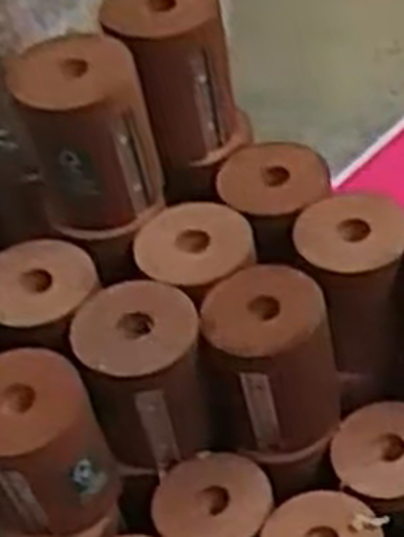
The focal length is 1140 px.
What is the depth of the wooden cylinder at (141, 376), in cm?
76.4
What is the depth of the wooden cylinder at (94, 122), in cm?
75.5
